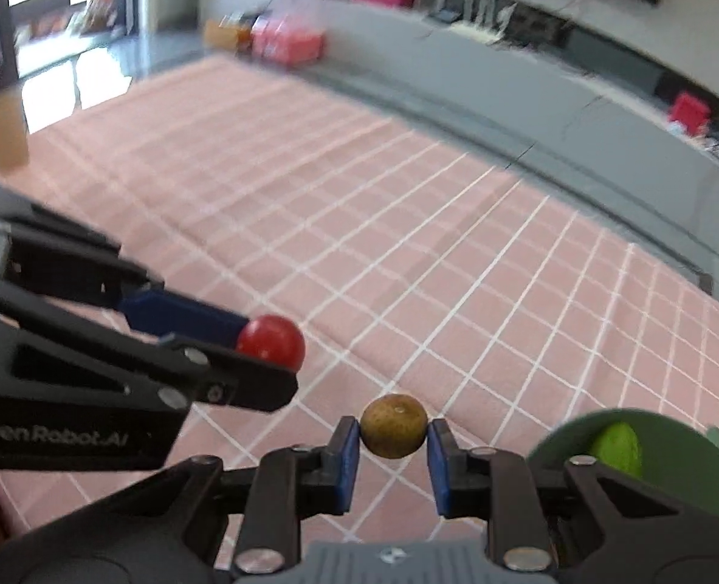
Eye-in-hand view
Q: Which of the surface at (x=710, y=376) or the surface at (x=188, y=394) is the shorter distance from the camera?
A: the surface at (x=188, y=394)
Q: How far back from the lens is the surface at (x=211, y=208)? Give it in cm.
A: 40.4 cm
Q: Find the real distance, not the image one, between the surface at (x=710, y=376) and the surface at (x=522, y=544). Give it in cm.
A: 41.3 cm
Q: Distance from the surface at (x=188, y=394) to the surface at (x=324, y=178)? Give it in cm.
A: 38.1 cm
